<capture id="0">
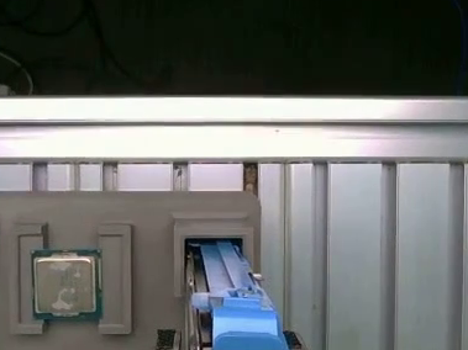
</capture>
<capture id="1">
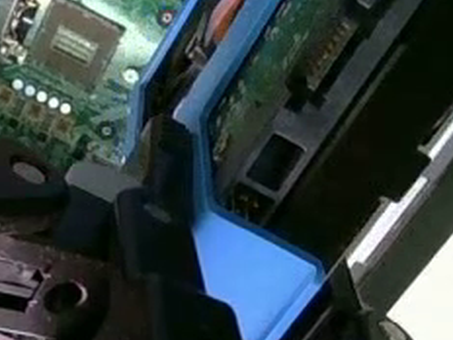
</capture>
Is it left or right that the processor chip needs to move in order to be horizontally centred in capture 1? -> right
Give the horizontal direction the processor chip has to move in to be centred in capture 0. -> right
